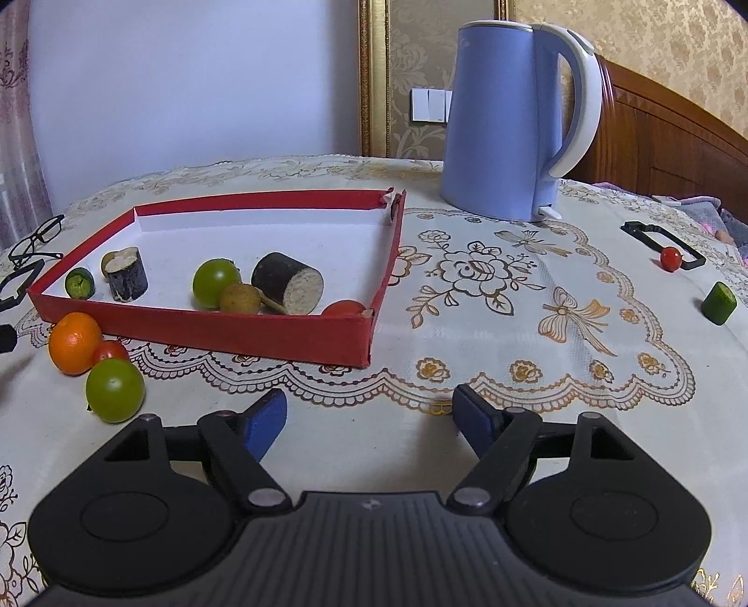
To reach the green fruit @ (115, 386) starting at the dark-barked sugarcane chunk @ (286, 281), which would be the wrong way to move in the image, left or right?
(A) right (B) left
(A) right

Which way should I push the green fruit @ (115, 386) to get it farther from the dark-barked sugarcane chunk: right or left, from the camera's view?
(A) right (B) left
(B) left

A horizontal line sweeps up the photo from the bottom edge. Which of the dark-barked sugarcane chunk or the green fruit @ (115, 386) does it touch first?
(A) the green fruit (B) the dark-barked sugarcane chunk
(A) the green fruit

